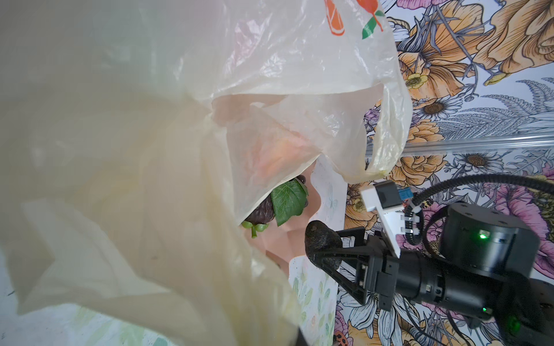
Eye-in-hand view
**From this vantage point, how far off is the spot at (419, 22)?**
44.9 cm.

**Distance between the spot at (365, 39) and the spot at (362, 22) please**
1.3 cm.

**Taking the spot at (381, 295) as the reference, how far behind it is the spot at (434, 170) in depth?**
53.5 cm.

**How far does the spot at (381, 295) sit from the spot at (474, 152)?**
81.8 cm.

